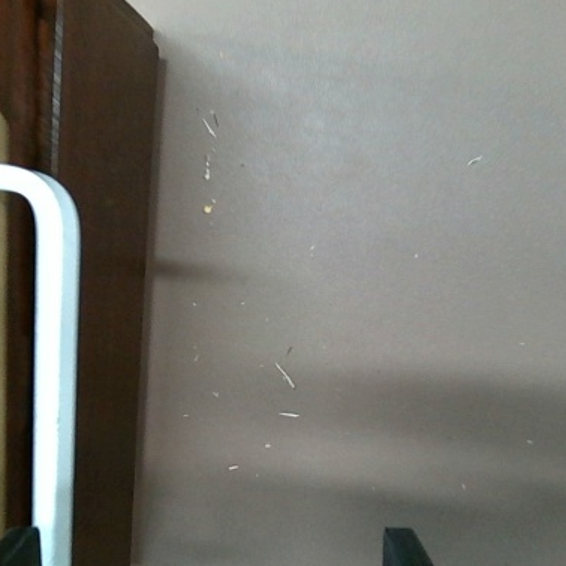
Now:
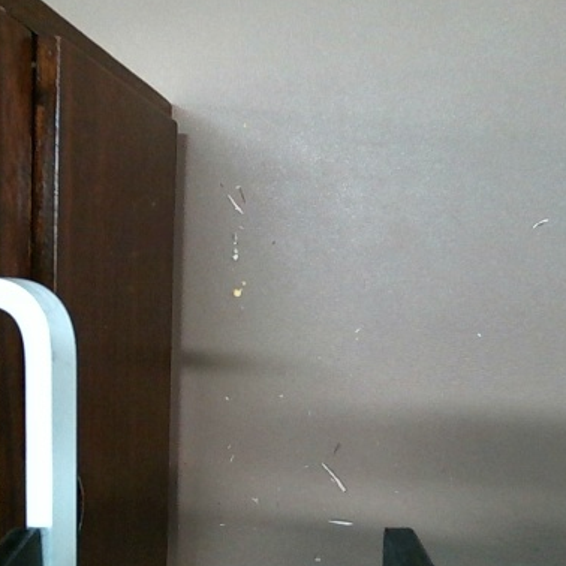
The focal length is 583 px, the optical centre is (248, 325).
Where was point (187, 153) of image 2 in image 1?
[167, 77]
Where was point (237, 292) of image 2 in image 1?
[207, 209]
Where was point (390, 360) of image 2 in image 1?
[339, 274]
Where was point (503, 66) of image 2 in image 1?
[454, 16]
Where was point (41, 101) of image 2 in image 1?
[43, 15]
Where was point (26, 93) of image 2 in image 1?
[30, 7]
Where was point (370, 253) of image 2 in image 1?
[327, 179]
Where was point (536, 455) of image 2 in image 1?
[456, 360]
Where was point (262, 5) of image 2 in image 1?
out of view
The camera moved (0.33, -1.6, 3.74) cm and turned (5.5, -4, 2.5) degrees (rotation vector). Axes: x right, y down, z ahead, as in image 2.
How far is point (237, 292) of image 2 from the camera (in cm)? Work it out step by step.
In image 1: (207, 209)
Lens distortion: small
With the camera's turn undone = (207, 209) rotated by (-5.5, 4, -2.5) degrees = (244, 267)
Parallax in y = 267 - 292 = -25 px
Pixels from centre = 267 - 325 = -58 px
Depth = (focal length * move down - pixels from centre * move ahead) / parallax = (583 * (-1.6) - (-58) * 3.74) / (-25) = (-932.8 - (-216.92)) / (-25) = -715.88 / (-25) = 28.6 cm
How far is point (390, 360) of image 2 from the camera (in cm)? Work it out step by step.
In image 1: (339, 274)
Lens distortion: small
With the camera's turn undone = (339, 274) rotated by (-5.5, 4, -2.5) degrees = (380, 325)
Parallax in y = 325 - 360 = -35 px
Pixels from centre = 325 - 325 = 0 px
Depth = (focal length * move down - pixels from centre * move ahead) / parallax = (583 * (-1.6) - 0 * 3.74) / (-35) = (-932.8 - 0) / (-35) = -932.8 / (-35) = 26.7 cm
